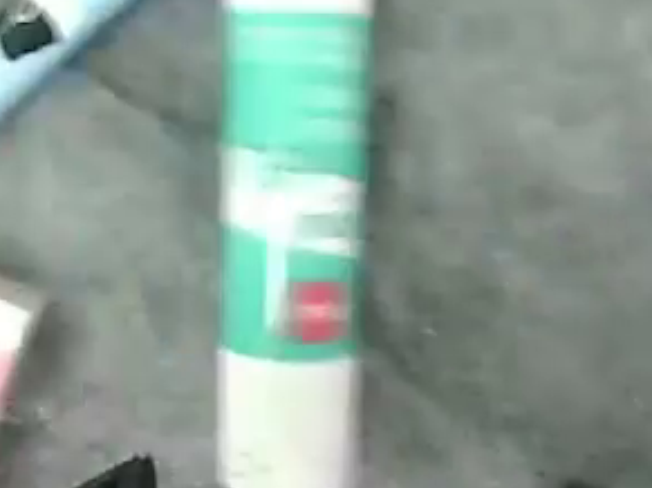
Between the surface at (312, 448) and the surface at (187, 12), what's the distance?
2.7 in

So how far away from us is the surface at (552, 171) in this picture?
6.5 in

Tell me if the surface at (312, 448) is beyond 3 in from the camera.
yes

Find the depth of the surface at (541, 254).
6.6 in

I'd like the distance from the camera to the surface at (25, 325).
5.8 in

Along the viewing direction, how far away is the surface at (243, 7)?
5.7 in

What is the distance between the camera and the surface at (140, 269)?
6.3 in

